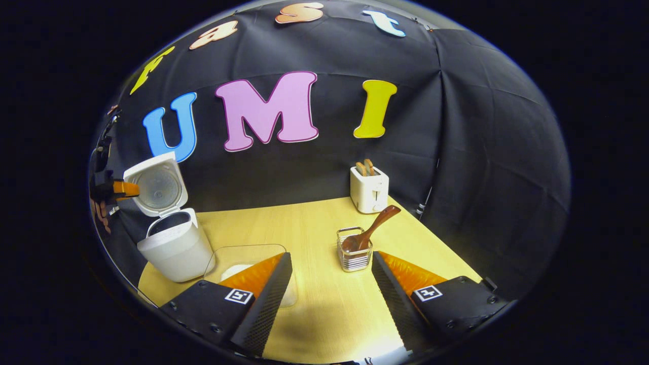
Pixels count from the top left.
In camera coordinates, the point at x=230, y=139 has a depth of 49.2 centimeters.
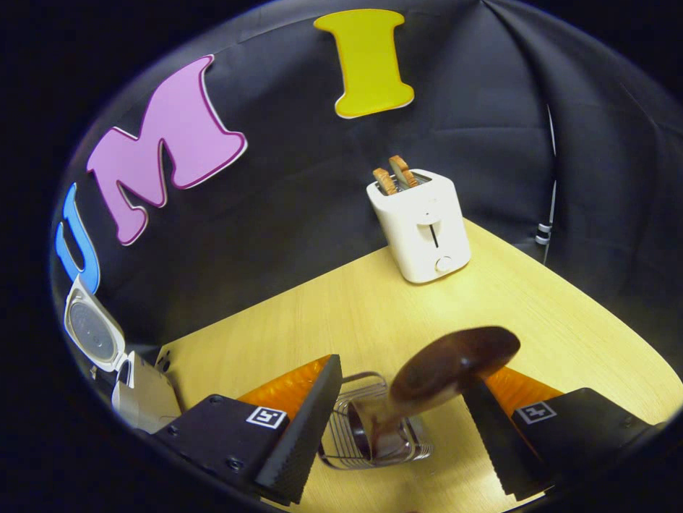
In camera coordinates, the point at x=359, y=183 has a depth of 43.7 centimeters.
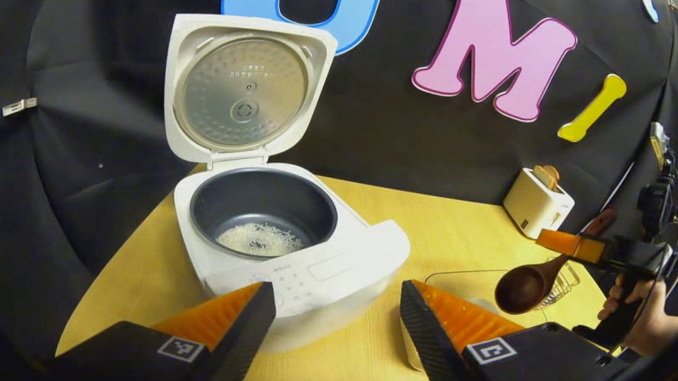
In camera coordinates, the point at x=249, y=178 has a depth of 42.8 centimeters.
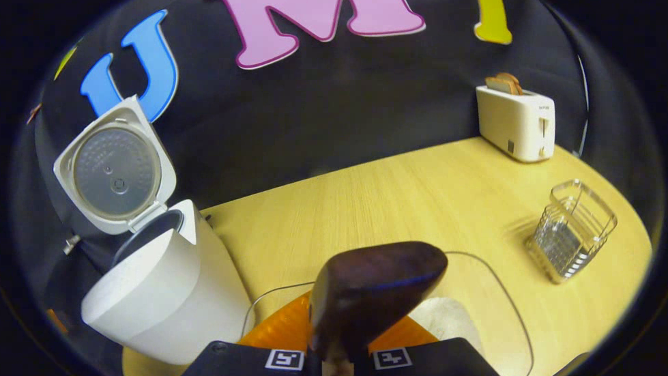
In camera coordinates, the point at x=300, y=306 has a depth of 10.7 centimeters.
